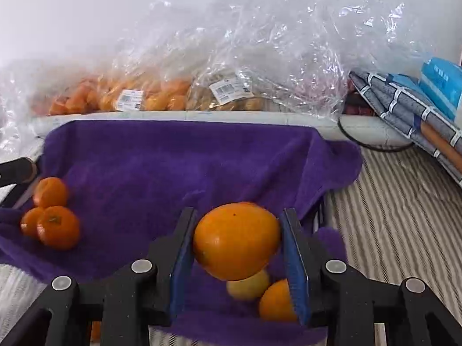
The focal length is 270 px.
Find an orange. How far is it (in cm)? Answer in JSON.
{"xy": [237, 238], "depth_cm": 9.9}
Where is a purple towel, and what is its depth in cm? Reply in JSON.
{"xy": [129, 175], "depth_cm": 28.0}
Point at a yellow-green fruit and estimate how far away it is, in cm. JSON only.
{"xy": [244, 290], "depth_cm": 15.8}
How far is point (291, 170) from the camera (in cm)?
25.5
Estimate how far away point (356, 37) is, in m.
0.237
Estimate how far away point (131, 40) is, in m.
0.411
